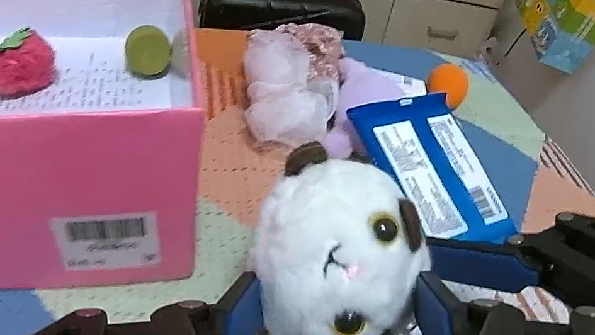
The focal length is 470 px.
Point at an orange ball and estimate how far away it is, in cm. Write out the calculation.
Pixel: (446, 78)
Opposite edges: (432, 69), (465, 96)
Size in the image = √((465 - 432)² + (96 - 69)²) = 43 px
Physical size ≈ 4.0 cm
Distance from the camera = focal length × physical size / size in the image = 470 × 4.0 / 43 = 43.7 cm
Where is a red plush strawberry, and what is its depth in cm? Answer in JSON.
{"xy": [19, 67], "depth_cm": 29.1}
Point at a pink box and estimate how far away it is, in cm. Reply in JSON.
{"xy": [72, 183], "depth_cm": 16.7}
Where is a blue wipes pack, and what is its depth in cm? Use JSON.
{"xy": [411, 137], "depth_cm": 32.2}
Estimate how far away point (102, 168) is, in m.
0.168
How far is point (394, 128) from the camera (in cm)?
32.3
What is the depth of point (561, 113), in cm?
103.6
